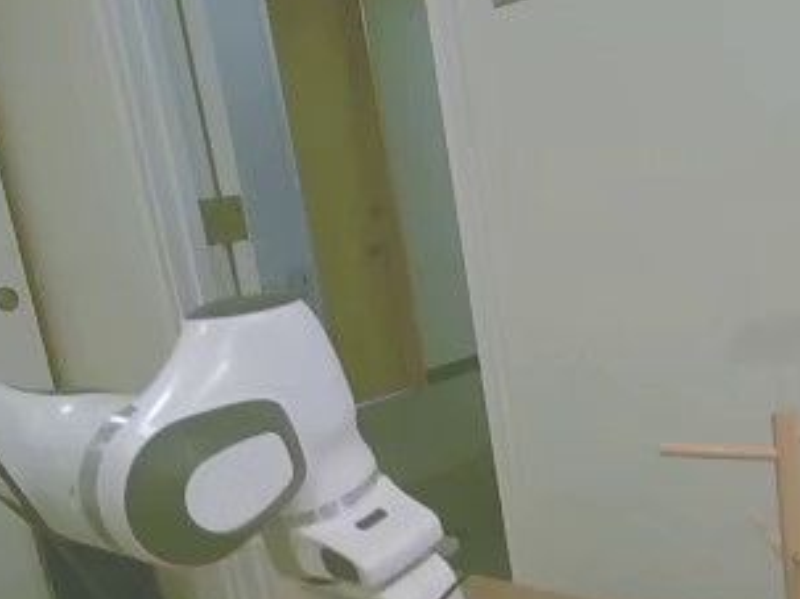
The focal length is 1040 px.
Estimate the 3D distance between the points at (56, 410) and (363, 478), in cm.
18.7
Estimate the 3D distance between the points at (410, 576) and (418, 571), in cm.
0.6
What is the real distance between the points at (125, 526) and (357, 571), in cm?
13.6
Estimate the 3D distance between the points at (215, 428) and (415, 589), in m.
0.158
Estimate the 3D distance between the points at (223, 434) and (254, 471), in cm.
2.8
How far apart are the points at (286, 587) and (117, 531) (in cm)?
20.2
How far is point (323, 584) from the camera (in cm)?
68.8
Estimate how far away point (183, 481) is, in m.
0.557
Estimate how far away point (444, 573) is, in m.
0.659
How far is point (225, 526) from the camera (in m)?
0.579
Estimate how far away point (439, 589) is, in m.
0.654
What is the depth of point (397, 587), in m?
0.642
